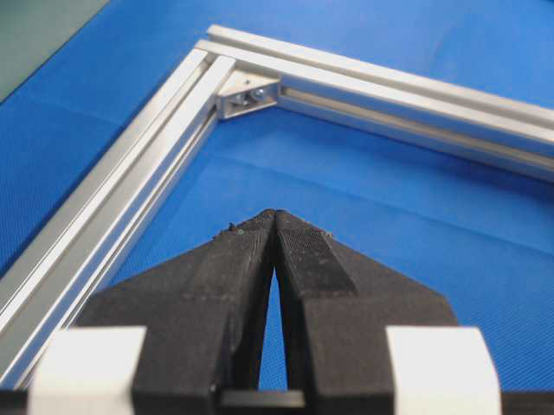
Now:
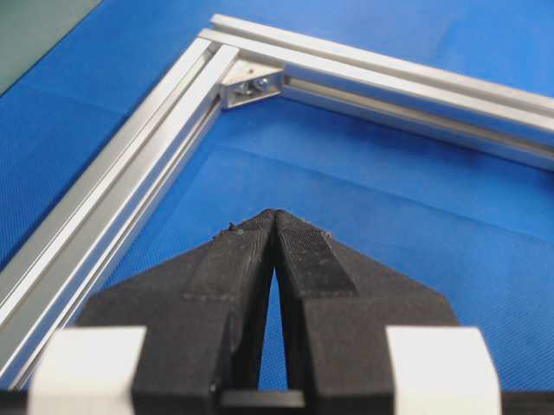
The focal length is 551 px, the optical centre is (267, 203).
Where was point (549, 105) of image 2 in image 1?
[546, 117]
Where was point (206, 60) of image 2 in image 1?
[203, 71]
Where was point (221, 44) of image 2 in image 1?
[217, 55]
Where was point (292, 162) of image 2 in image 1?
[291, 172]
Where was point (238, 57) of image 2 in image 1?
[234, 68]
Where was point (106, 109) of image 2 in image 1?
[105, 117]
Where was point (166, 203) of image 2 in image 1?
[165, 212]
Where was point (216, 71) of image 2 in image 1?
[213, 82]
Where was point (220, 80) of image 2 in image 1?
[216, 91]
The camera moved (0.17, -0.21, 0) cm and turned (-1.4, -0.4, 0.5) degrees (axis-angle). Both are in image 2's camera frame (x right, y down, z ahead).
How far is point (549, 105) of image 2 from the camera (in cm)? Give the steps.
In image 1: (546, 117)
Lens distortion: small
Corrected for the turn = (546, 117) rotated by (1.4, 0.4, -0.5) degrees = (551, 100)
Shift in y = 100 - 105 = -5 px, too small to triangulate
Depth by eye: about 27.9 cm
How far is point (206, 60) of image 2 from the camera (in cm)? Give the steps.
In image 1: (203, 71)
Lens distortion: small
Corrected for the turn = (203, 71) rotated by (1.4, 0.4, -0.5) degrees = (205, 57)
Shift in y = 57 - 60 = -3 px, too small to triangulate
Depth by eye: about 33.1 cm
